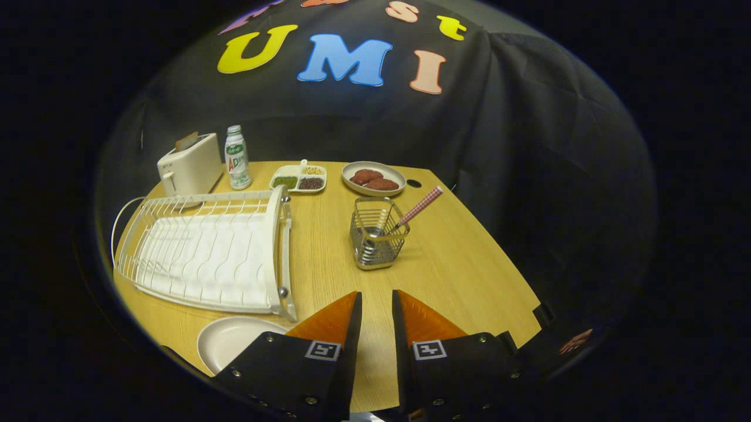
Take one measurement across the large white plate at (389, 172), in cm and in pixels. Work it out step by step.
Physical size ≈ 19.8 cm
Opposite edges: (342, 176), (405, 181)
Apparent size = √((405 − 342)² + (181 − 176)²) = 63 px
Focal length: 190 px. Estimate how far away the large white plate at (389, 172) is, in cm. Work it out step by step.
Distance from the camera = focal length × physical size ÷ apparent size = 190 × 19.8 ÷ 63 = 59.7 cm
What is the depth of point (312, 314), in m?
0.227
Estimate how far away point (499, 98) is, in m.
0.636
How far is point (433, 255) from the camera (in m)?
0.376
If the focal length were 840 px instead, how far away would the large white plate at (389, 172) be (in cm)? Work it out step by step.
Distance from the camera = focal length × physical size ÷ apparent size = 840 × 19.8 ÷ 63 = 264.0 cm
